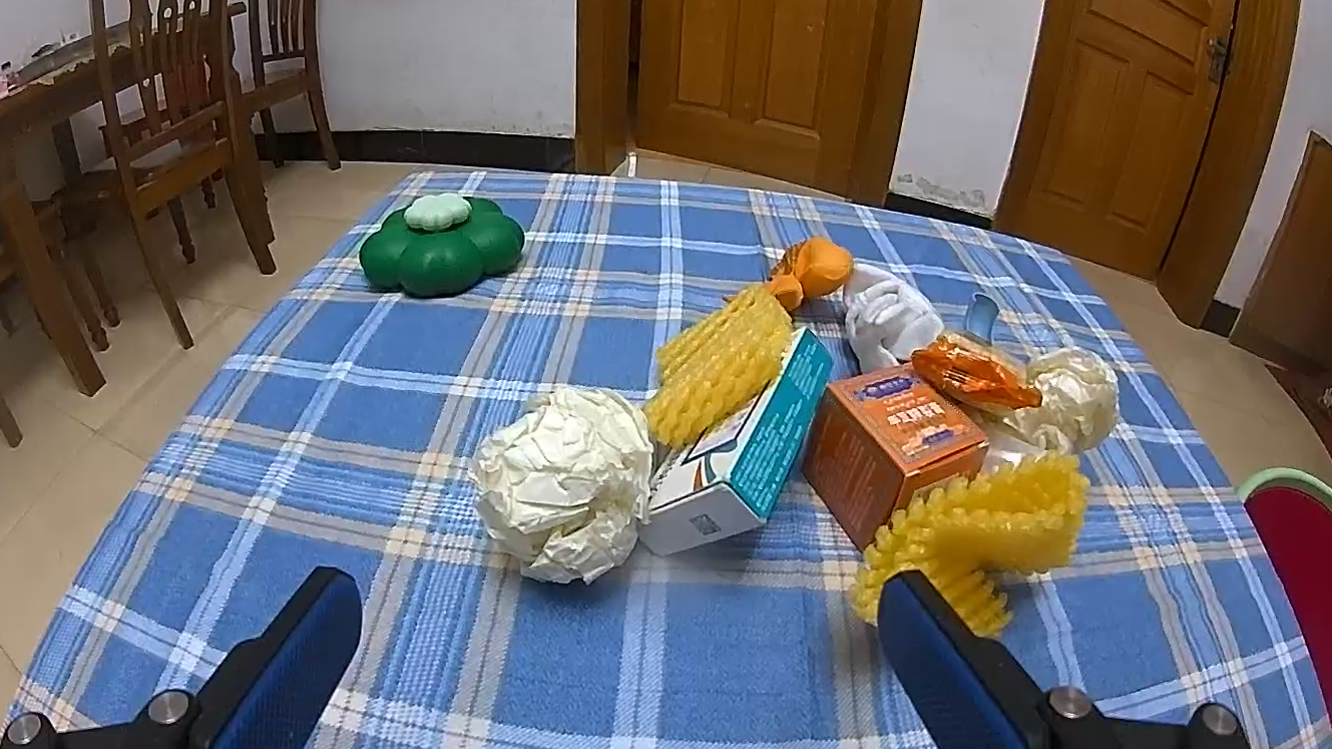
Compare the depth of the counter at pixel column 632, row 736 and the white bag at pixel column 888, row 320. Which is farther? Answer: the white bag
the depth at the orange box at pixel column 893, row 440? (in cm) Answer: 18.6 cm
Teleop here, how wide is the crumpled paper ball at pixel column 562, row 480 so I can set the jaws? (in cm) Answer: 5.2 cm
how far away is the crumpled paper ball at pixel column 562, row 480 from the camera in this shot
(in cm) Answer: 16.5 cm
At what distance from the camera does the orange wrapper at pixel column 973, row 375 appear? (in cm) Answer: 19.4 cm
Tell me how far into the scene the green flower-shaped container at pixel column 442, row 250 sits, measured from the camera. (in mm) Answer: 316 mm
